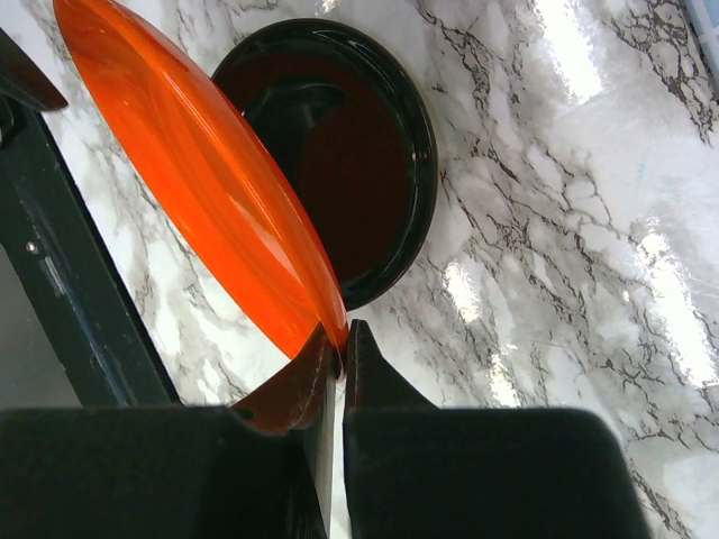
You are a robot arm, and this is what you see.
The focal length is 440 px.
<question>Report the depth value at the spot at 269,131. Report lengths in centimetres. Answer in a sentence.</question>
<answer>It's roughly 24.4cm from the lens.</answer>
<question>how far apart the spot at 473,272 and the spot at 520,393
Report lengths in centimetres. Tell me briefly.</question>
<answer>Looks like 7.1cm.</answer>
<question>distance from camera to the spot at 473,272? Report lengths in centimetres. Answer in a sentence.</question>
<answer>The spot at 473,272 sits about 23.0cm away.</answer>
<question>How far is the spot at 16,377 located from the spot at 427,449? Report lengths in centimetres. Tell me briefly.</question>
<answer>58.3cm or so.</answer>
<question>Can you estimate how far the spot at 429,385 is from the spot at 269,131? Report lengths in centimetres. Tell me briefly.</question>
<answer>Just about 17.1cm.</answer>
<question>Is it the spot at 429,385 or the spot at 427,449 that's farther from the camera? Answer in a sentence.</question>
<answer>I'd go with the spot at 429,385.</answer>
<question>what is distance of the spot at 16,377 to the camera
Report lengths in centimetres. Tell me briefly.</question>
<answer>Roughly 46.7cm from the viewpoint.</answer>
